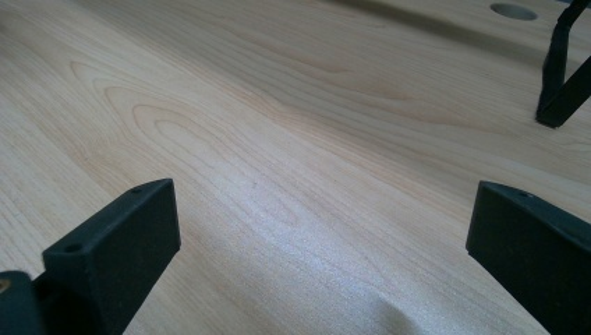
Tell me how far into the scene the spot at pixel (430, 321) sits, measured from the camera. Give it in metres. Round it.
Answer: 0.07 m, roughly.
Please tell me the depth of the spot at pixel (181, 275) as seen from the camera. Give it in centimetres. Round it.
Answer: The spot at pixel (181, 275) sits about 7 cm away.
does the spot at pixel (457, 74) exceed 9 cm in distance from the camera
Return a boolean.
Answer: true
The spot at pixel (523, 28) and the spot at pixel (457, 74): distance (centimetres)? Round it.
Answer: Around 10 cm.
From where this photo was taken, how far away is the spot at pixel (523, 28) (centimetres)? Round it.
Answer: Its depth is about 20 cm.
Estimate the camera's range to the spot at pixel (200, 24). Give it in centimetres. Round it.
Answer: The camera is 16 cm from the spot at pixel (200, 24).
